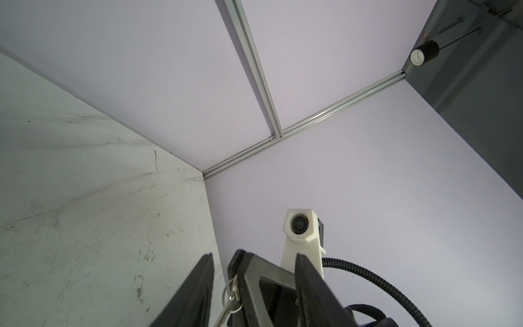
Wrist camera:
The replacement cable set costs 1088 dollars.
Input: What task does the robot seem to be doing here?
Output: No clear task is visible
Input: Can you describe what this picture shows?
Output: A tilted view shows a scuffed white surface, pale panels with metal framing, dark gripper fingers at the bottom, and a white device with a round dark opening beside a ribbed black cable.
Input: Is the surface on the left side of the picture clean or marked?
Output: It is marked with dark scuffs and smudges.
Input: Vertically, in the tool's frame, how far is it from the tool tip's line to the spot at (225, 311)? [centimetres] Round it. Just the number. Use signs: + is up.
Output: -3
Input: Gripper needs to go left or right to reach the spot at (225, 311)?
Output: left
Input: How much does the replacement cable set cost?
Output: 1088 dollars
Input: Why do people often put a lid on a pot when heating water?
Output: A lid keeps heat in, so the water boils sooner.
